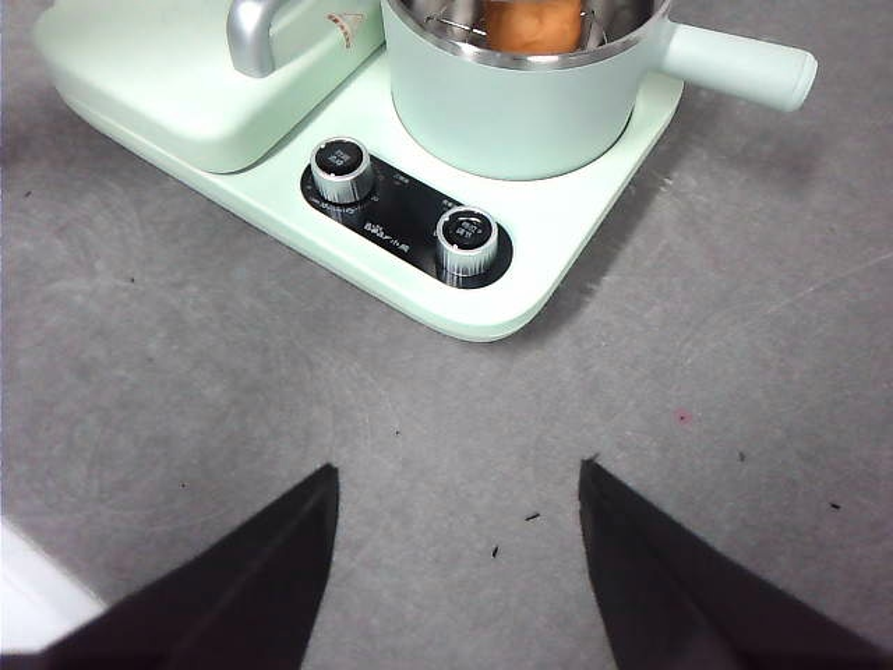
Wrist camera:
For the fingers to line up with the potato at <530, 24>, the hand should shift 0.037 m to the right.
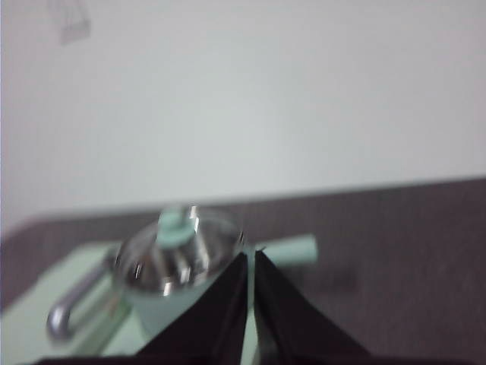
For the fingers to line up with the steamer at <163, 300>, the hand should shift 0.087 m to the left.
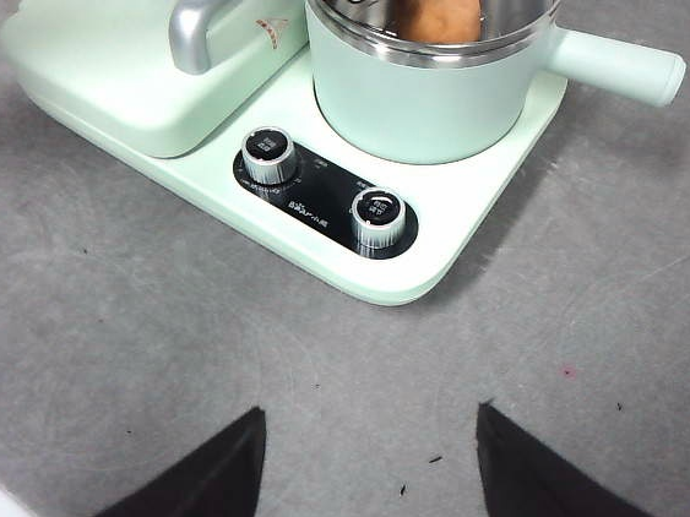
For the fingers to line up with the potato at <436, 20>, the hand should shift 0.039 m to the right.
